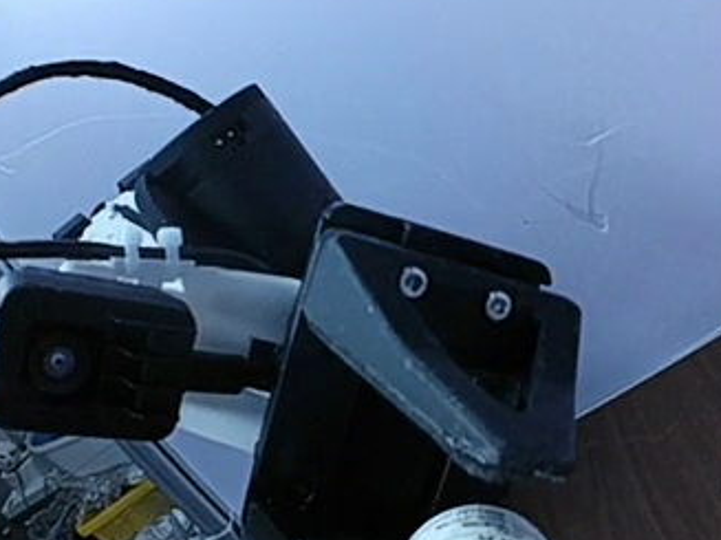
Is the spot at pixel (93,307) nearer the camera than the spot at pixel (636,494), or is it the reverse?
spot at pixel (93,307)
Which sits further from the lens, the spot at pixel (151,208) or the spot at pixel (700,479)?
spot at pixel (700,479)
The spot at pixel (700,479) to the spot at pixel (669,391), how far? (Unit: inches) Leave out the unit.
4.7
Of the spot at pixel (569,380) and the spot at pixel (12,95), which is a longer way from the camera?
spot at pixel (12,95)
